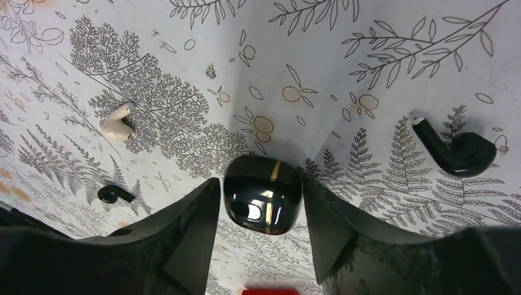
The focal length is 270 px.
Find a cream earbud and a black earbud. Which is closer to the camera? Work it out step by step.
Cream earbud: at (116, 130), depth ~ 16.8 cm
Black earbud: at (466, 158), depth ~ 10.2 cm
Compare the depths: 10.2 < 16.8
Closer to the camera: black earbud
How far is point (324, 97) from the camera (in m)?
0.118
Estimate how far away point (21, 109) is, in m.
0.209
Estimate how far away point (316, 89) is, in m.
0.118
